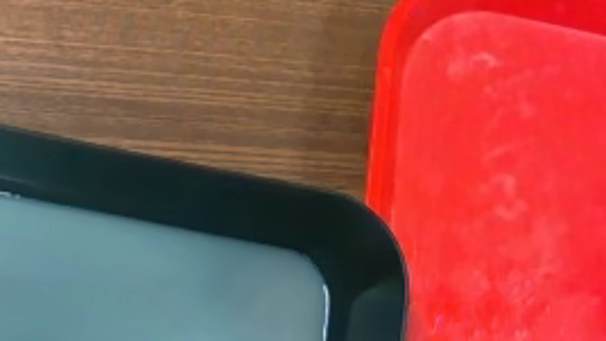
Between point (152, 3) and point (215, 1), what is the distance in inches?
0.93

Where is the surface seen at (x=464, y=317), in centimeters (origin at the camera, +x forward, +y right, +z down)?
(26.3, 5.4, 5.1)

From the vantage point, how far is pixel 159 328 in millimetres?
227

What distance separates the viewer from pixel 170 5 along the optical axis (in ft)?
0.890

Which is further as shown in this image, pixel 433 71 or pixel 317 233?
pixel 433 71

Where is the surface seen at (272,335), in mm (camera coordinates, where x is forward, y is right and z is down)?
(238, -10, 53)

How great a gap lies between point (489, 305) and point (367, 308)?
0.058 meters

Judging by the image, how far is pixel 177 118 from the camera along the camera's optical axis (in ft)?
0.846

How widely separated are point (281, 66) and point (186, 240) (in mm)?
76

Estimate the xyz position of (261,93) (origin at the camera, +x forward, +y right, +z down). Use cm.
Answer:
(27.0, -1.6, -2.7)

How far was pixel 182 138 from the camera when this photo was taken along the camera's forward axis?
0.256m

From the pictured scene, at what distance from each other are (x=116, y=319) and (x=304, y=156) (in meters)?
0.089

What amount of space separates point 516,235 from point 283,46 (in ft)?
0.351

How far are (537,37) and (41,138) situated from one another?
0.197 m

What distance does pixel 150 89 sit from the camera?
25.8cm

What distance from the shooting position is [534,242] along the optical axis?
0.921ft

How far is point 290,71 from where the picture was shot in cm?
27.6

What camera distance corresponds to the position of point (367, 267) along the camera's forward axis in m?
0.229

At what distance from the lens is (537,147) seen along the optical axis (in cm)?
29.3

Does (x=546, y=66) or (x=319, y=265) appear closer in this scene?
(x=319, y=265)
